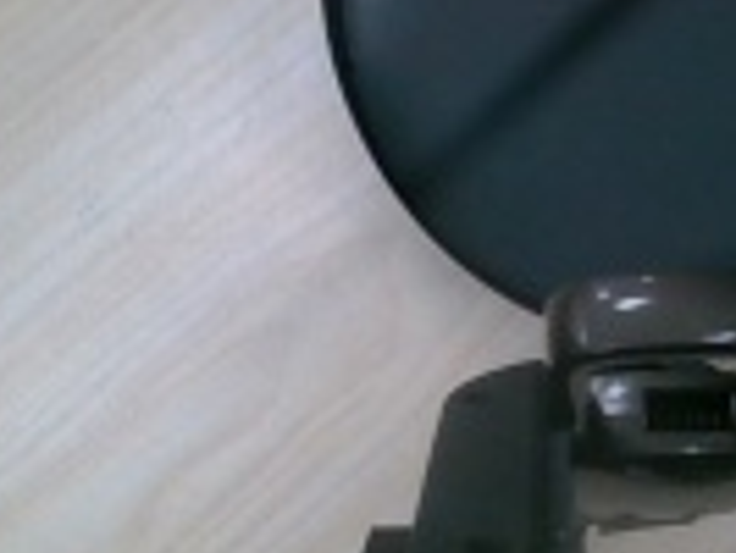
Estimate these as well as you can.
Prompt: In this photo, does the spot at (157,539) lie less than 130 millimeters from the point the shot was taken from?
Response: No

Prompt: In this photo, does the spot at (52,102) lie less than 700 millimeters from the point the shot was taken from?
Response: Yes

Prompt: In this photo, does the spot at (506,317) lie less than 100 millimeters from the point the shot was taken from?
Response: No

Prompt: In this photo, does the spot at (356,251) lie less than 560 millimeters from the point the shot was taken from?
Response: Yes

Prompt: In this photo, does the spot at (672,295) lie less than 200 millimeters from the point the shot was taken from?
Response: Yes

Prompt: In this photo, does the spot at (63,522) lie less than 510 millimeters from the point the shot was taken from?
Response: Yes

